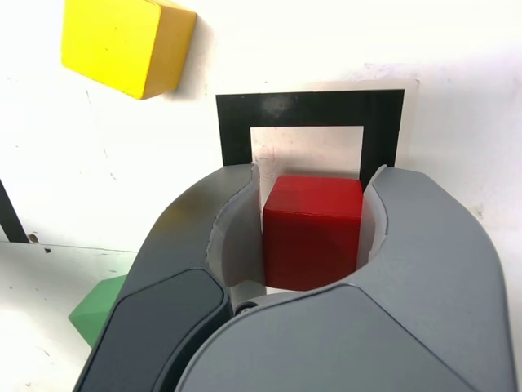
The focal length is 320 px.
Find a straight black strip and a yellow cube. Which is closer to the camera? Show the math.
Straight black strip: pixel (19, 236), depth ≈ 25.2 cm
Yellow cube: pixel (127, 44), depth ≈ 13.1 cm
Depths: 13.1 < 25.2
Answer: yellow cube
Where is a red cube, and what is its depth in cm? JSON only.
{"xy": [311, 212], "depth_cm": 12.2}
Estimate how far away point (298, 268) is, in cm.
13.0
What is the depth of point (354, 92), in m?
0.161
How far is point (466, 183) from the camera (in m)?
0.171
